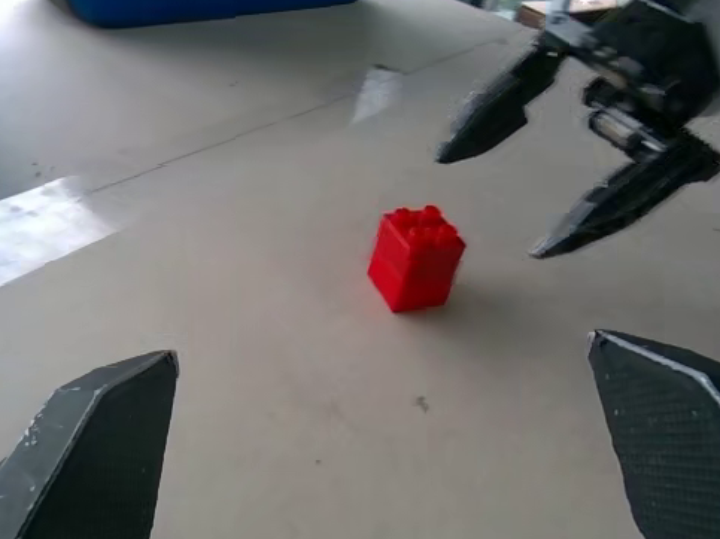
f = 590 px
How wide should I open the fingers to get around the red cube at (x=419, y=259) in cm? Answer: approximately 4.1 centimeters
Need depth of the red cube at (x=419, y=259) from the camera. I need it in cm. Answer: approximately 26.2 centimeters
